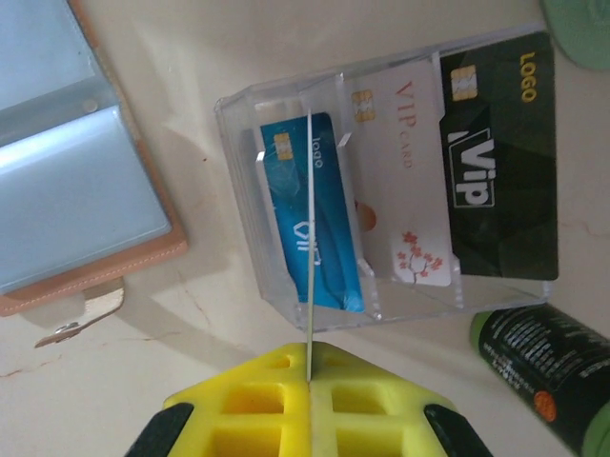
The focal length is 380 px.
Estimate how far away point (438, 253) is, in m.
0.144
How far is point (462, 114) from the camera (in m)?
0.137
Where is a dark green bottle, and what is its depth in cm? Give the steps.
Location: (548, 381)
Edge pixels: (525, 402), (598, 333)
Apparent size = sqrt((598 - 525)^2 + (402 - 333)^2) = 100 px
Physical size ≈ 4.6 cm
Depth = focal length * physical size / apparent size = 380 * 4.6 / 100 = 17.5 cm
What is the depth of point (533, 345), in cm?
17.6
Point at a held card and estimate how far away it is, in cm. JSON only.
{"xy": [334, 219], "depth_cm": 15.1}
